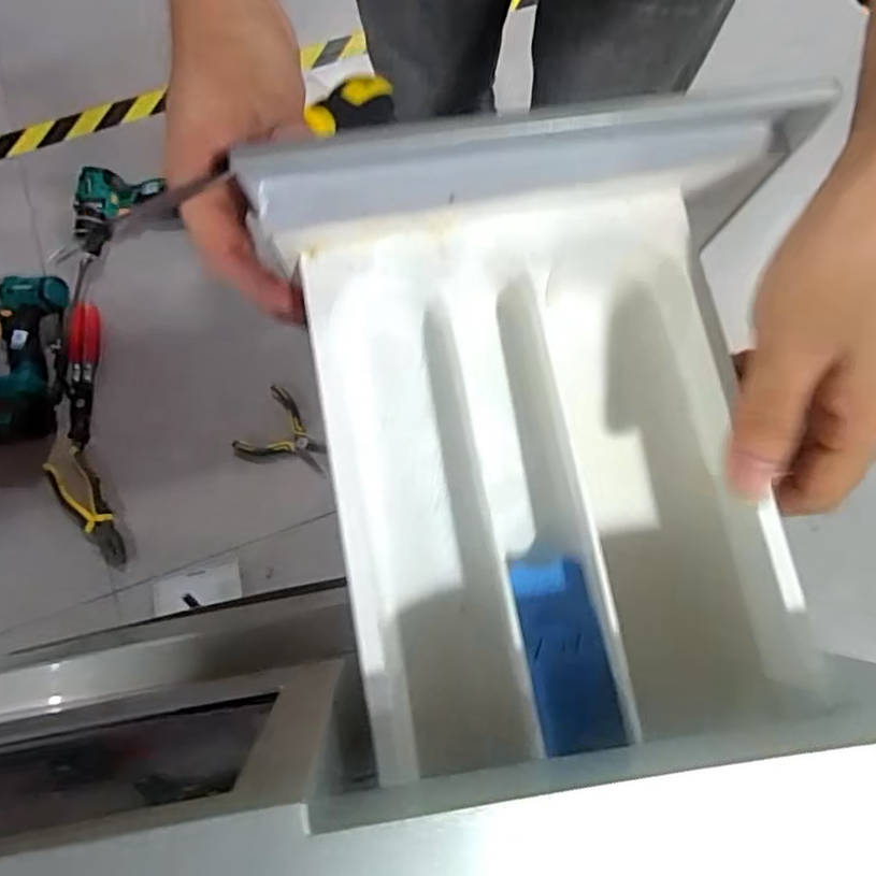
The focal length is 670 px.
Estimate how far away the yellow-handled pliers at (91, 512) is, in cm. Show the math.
Edge pixels: (53, 445), (124, 567)
Physical size across the line of sight ~ 21.8 cm
Size in the image = sqrt((124 - 53)**2 + (567 - 445)**2) = 141 px
Distance = focal length * physical size / size in the image = 670 * 21.8 / 141 = 103.6 cm
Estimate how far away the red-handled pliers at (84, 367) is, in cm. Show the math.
Edge pixels: (84, 301), (84, 450)
Physical size across the line of sight ~ 24.6 cm
Size in the image = 450 - 301 = 149 px
Distance = focal length * physical size / size in the image = 670 * 24.6 / 149 = 110.6 cm
